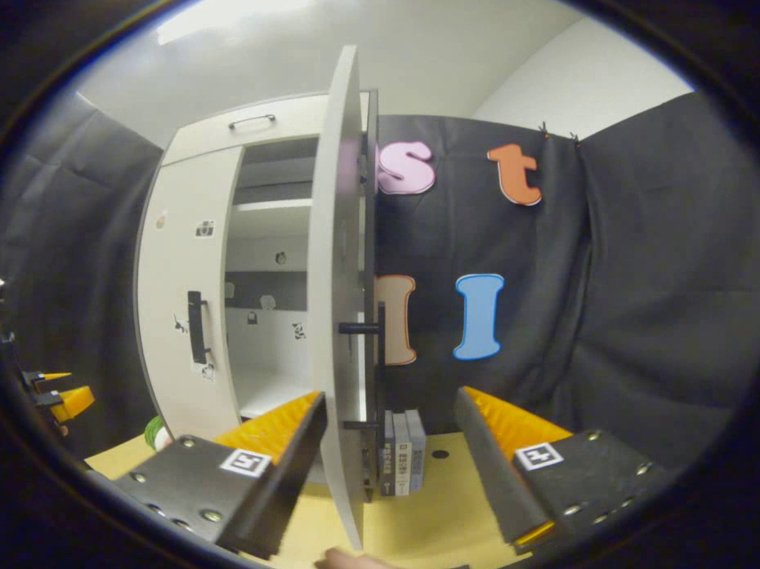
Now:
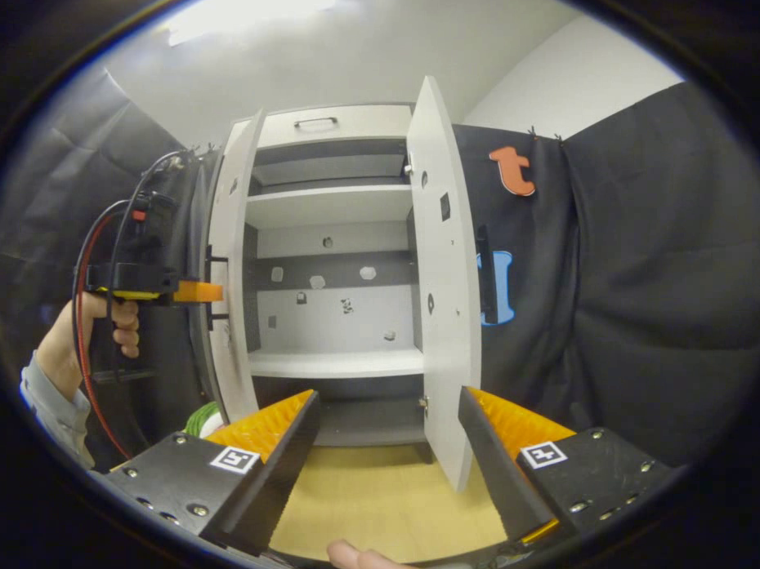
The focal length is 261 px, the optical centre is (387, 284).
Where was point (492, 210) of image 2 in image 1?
[487, 221]
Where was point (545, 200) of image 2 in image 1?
[552, 212]
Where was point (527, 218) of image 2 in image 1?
[529, 233]
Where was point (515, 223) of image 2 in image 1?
[514, 238]
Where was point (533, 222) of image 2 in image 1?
[535, 238]
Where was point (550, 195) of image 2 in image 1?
[559, 206]
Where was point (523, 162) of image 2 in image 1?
[529, 164]
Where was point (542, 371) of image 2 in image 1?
[530, 404]
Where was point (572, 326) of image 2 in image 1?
[569, 362]
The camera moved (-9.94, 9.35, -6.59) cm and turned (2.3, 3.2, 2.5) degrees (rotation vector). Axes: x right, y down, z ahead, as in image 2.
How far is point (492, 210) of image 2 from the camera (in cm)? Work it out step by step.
In image 1: (487, 221)
Lens distortion: too large to triangulate
Depth by eye ~ 76.4 cm
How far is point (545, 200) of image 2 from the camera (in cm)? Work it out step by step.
In image 1: (552, 212)
Lens distortion: too large to triangulate
Depth by eye ~ 74.2 cm
